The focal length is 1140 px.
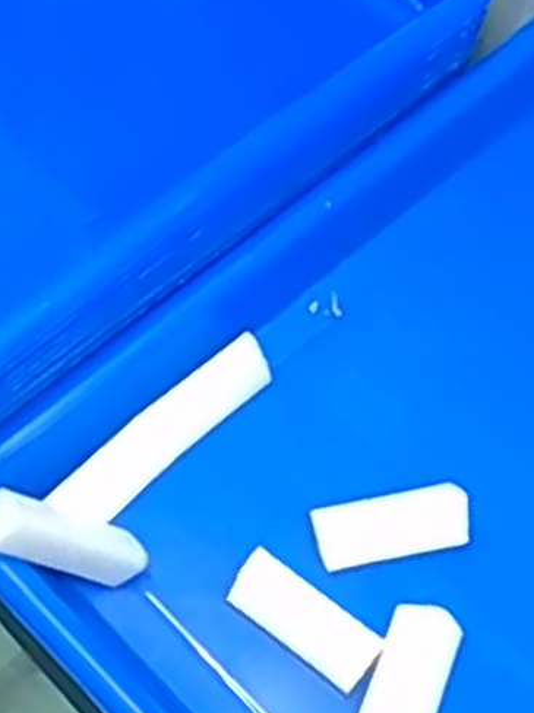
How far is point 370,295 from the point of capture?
15.96 inches

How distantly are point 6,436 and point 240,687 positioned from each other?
0.335 ft

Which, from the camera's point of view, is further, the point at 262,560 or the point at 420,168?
the point at 420,168

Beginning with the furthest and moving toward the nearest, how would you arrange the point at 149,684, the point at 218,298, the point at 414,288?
the point at 414,288, the point at 218,298, the point at 149,684

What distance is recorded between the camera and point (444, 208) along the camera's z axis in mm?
425

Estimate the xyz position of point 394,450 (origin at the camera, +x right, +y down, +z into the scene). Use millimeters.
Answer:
(43, 32, 391)

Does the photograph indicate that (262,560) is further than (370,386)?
No

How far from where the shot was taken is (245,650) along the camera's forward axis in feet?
1.106

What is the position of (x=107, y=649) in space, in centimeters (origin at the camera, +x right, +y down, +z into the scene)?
(-4.6, 8.5, 32.3)

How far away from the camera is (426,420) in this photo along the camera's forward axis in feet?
1.306

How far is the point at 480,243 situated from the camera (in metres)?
0.425

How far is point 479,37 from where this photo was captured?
0.426 metres

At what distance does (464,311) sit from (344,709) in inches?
6.11

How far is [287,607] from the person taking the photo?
0.333m

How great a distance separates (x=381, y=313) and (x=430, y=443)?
0.049 m

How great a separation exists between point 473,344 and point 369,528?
94mm

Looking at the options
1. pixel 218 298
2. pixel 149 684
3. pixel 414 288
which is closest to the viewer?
pixel 149 684

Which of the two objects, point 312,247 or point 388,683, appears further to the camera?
point 312,247

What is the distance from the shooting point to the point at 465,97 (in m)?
0.417

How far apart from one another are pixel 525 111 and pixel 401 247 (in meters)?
0.074

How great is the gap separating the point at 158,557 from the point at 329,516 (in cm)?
5.4

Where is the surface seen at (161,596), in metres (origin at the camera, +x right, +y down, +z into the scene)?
(-0.032, 0.073, 0.342)

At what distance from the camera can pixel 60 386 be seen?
1.123 ft
